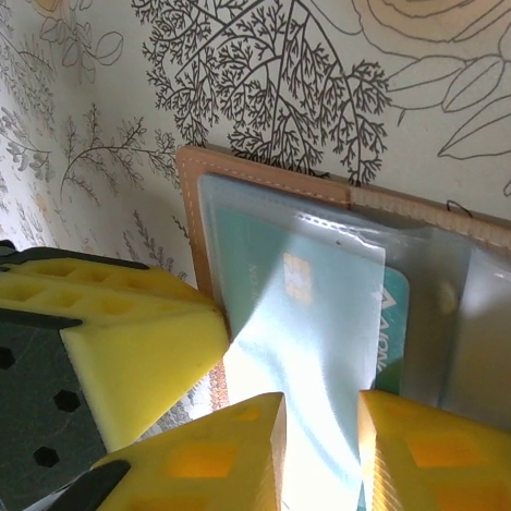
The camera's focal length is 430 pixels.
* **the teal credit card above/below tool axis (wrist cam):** up: 2.6 centimetres
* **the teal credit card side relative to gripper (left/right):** right
